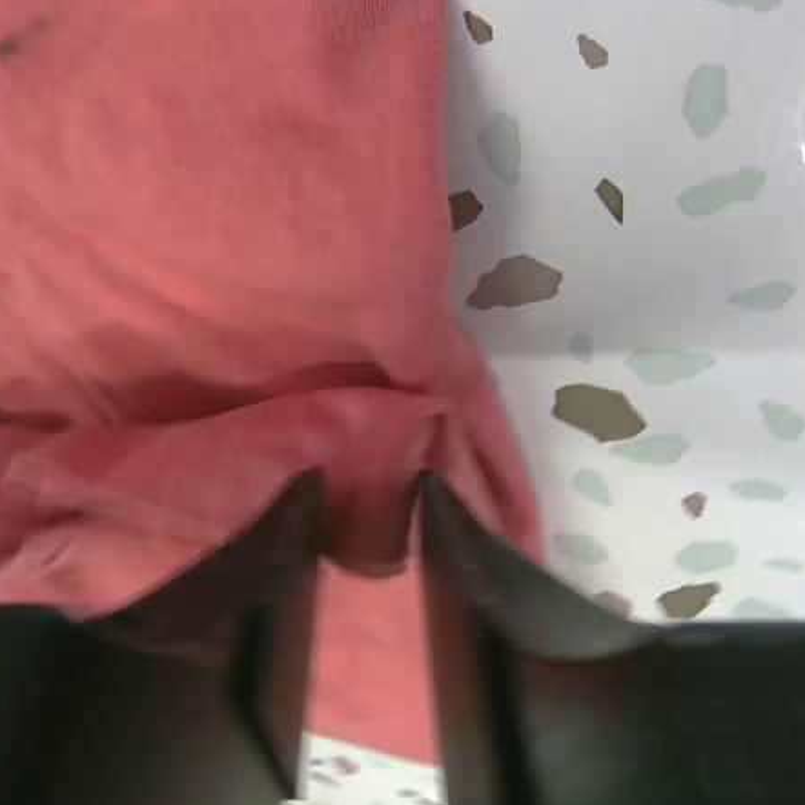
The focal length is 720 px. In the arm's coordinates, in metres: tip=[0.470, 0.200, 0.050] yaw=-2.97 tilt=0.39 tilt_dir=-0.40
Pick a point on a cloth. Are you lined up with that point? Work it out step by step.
Cloth: at (99, 193)
Spot straight below the gripper: (368, 487)
Gap right in the picture ≈ -0.063 m
Gap up in the picture ≈ 0.050 m
Picture right, in the arm's axes = (cos(yaw), sin(yaw)) = (cos(-2.97), sin(-2.97)) = (-0.985, -0.171)
Picture up, in the arm's axes = (-sin(yaw), cos(yaw)) = (0.171, -0.985)
Move = gap right × picture right + gap up × picture up = -0.063 × (-0.985, -0.171) + 0.050 × (0.171, -0.985) = (0.071, -0.038) m
Target = tip + move = (0.470, 0.200) + (0.071, -0.038) = (0.541, 0.162) m
Length of the move = √(0.071² + (-0.038)²) = 0.081 m
Lined up (within 0.02 m)? 0.081 ≥ 0.02, so no
